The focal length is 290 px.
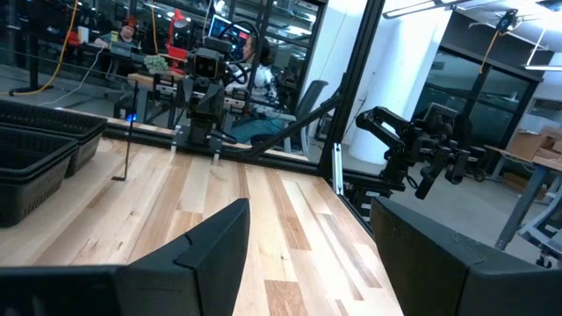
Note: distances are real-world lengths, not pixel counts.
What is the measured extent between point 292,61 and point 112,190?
3.192 meters

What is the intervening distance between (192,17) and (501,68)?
4.333 meters

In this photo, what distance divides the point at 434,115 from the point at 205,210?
0.645 metres

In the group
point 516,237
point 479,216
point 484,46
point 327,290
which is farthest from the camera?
point 484,46

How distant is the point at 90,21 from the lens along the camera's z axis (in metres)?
2.972

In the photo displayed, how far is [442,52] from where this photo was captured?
411.2cm

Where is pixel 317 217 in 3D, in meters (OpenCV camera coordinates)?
(0.069, 0.115, 0.584)

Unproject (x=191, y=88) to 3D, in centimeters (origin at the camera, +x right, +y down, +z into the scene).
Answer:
(-17.6, -13.9, 54.4)

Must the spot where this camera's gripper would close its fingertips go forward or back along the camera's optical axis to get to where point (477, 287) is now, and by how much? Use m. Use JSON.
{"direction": "back", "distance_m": 0.054}

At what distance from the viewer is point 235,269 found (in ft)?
0.280

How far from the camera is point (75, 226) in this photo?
0.367m

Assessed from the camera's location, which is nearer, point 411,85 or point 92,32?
point 92,32

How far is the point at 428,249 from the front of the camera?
70 mm

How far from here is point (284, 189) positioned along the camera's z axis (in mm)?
688

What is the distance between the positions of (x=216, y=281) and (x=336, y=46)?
4.021 metres

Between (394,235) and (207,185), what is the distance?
0.540 m

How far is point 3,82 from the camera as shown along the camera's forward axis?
294.8cm

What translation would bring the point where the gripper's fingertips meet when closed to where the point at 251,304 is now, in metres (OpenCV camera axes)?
(-0.047, 0.146, 0.216)

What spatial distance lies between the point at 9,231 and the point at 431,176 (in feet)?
2.748

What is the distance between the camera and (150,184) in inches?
20.86

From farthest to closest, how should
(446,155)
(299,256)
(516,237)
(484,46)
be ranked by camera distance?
(484,46), (516,237), (446,155), (299,256)

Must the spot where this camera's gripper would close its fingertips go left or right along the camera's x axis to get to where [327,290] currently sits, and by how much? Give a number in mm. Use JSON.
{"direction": "right", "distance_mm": 48}

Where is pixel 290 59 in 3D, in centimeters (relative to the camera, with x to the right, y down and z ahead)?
(7.8, -124.0, 346.3)

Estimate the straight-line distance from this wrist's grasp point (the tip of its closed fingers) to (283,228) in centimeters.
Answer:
40.9

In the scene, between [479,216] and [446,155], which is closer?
[446,155]

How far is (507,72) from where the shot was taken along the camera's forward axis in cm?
416.0
